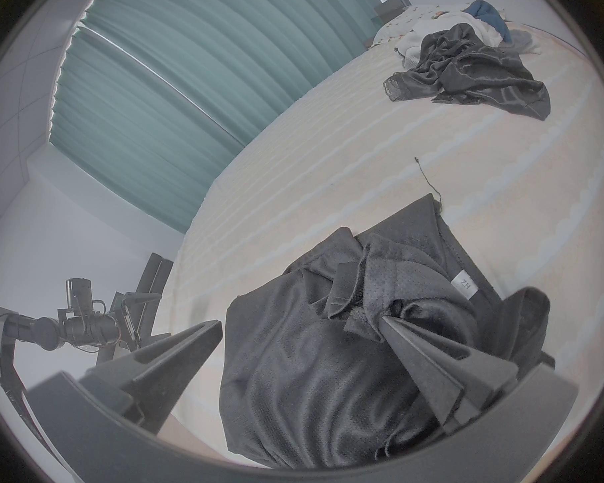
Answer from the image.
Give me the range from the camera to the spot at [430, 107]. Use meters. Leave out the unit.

0.192

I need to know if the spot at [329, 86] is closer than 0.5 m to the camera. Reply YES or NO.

NO

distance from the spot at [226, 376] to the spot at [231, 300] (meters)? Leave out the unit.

0.134

